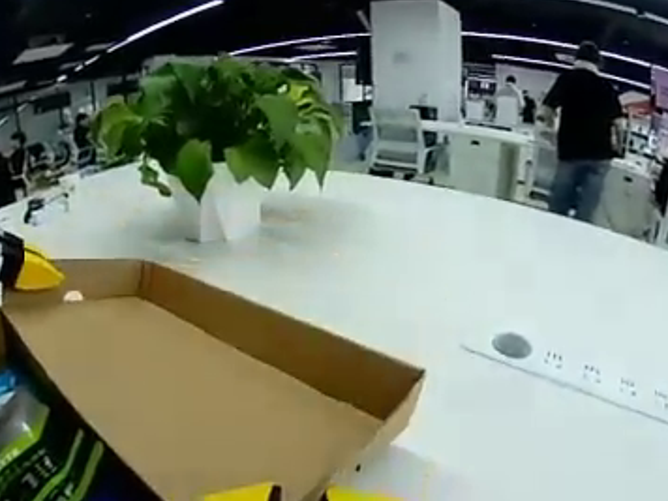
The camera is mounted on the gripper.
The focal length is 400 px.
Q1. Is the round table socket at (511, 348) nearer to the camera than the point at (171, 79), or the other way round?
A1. the round table socket at (511, 348)

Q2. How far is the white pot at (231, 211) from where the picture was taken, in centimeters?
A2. 59.0 centimeters

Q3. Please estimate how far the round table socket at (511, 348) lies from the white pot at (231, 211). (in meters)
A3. 0.435 meters

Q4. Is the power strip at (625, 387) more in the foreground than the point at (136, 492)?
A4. no

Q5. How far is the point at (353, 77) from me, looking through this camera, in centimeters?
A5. 569.8 centimeters

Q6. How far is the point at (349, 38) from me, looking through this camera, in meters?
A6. 5.524 meters

